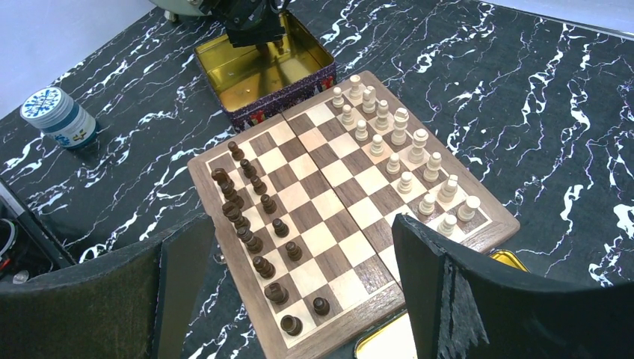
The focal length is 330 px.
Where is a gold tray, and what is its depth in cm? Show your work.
Position in the image: (250, 71)
Edges: (210, 82), (310, 34)
Size in the image = sqrt((310 - 210)**2 + (82 - 34)**2) = 111 px
Actual size ~ 17.9 cm
Distance from the camera = focal length * actual size / size in the image = 330 * 17.9 / 111 = 53.2 cm
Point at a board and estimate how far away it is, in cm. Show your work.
Position in the image: (331, 185)
Edges: (231, 271), (451, 155)
Size in the image = sqrt((451 - 231)**2 + (271 - 155)**2) = 249 px
Actual size ~ 28.2 cm
Distance from the camera = focal length * actual size / size in the image = 330 * 28.2 / 249 = 37.4 cm
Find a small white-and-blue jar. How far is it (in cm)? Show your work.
Position in the image: (51, 111)
Edges: (47, 136), (74, 100)
Size in the image = sqrt((74 - 47)**2 + (136 - 100)**2) = 45 px
Actual size ~ 6.4 cm
Distance from the camera = focal length * actual size / size in the image = 330 * 6.4 / 45 = 46.9 cm
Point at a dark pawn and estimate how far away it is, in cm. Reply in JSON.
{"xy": [262, 265], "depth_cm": 31.2}
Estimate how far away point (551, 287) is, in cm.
6.4
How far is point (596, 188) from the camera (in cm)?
36.2
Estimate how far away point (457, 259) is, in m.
0.09
